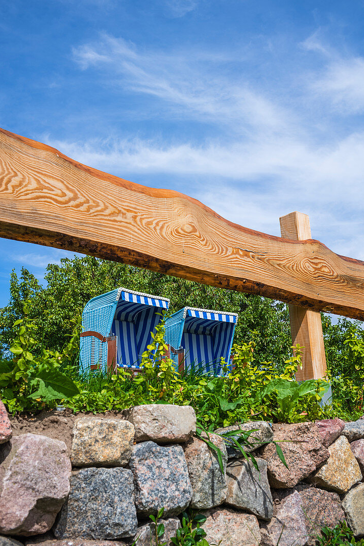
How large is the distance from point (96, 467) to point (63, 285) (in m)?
13.9

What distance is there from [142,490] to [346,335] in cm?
321

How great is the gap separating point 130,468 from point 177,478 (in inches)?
10.3

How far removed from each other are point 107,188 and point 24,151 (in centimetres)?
50

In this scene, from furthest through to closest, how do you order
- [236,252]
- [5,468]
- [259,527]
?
[236,252] > [259,527] > [5,468]

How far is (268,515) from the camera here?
2.68 meters

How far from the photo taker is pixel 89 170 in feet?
8.60

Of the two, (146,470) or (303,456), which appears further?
(303,456)

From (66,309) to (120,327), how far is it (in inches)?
287

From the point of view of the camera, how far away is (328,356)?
23.4 ft

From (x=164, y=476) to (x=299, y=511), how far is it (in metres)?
1.16

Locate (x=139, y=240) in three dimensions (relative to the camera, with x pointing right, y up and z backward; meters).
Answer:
(-0.26, 0.20, -2.66)

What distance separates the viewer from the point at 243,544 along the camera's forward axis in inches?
97.7

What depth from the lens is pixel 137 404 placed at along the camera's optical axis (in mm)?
2580

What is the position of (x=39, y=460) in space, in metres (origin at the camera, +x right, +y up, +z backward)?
(-0.64, -0.85, -1.96)

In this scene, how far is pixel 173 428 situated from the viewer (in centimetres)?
241

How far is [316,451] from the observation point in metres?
2.96

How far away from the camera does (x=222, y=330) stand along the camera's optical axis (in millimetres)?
8071

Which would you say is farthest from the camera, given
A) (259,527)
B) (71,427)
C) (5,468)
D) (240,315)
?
(240,315)

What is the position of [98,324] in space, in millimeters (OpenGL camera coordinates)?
(-1403, -859, -7283)

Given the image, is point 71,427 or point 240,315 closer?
point 71,427

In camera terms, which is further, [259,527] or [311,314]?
[311,314]

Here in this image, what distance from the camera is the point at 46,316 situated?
14.6m
